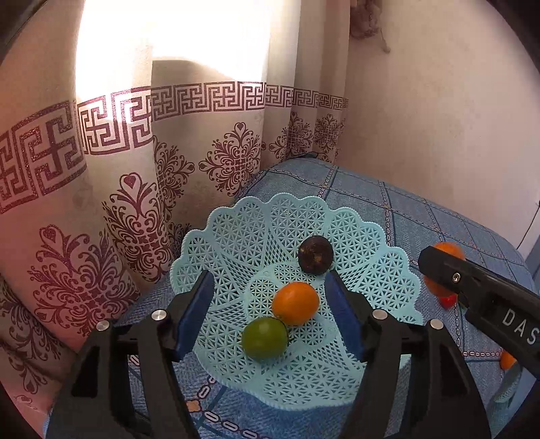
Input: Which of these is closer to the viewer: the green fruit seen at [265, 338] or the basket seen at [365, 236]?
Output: green fruit
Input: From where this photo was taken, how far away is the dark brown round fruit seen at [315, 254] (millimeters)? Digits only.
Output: 214
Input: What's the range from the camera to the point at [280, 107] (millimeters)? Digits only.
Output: 406
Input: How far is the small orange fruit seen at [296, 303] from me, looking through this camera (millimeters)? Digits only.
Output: 159
